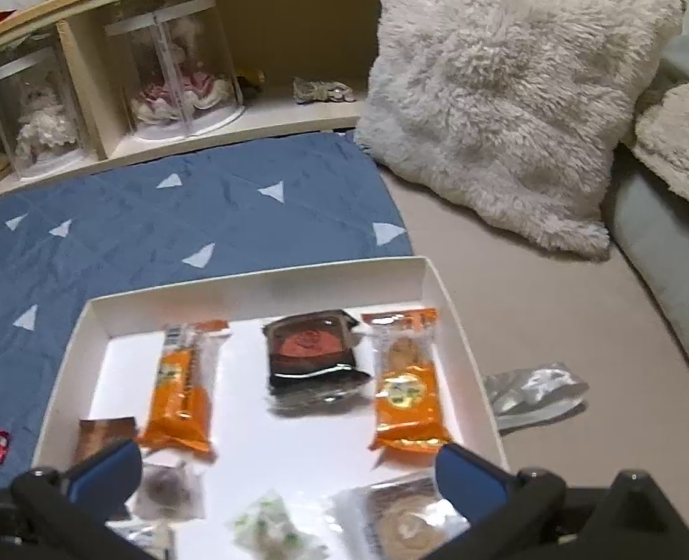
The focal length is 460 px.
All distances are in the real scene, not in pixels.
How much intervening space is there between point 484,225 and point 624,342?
216 mm

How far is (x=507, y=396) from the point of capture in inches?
13.94

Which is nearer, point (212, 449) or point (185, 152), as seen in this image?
point (212, 449)

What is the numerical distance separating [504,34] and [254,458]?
470mm

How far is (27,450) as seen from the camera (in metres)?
0.314

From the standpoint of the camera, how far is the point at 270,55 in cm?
82.2

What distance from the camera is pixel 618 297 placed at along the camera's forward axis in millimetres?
454

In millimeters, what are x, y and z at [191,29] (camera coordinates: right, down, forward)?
(-218, -394, 599)

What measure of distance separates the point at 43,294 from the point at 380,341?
0.386 m

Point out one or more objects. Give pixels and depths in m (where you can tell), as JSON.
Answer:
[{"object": "dark packet", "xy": [313, 356], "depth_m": 0.342}, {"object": "silver packet", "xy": [534, 393], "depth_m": 0.356}, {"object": "low wooden shelf", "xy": [86, 91], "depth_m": 0.575}, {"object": "fluffy white pillow", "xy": [506, 83], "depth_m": 0.438}, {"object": "white tray", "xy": [460, 323]}]

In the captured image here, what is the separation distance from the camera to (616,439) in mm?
329

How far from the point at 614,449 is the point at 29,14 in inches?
34.22

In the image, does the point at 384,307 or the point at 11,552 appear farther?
the point at 384,307

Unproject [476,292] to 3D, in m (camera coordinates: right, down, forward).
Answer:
(0.136, 0.011, 0.456)

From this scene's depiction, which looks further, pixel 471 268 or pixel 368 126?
pixel 368 126

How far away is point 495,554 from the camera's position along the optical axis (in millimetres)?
60

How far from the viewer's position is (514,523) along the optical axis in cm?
6.8

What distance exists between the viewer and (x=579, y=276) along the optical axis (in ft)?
1.560
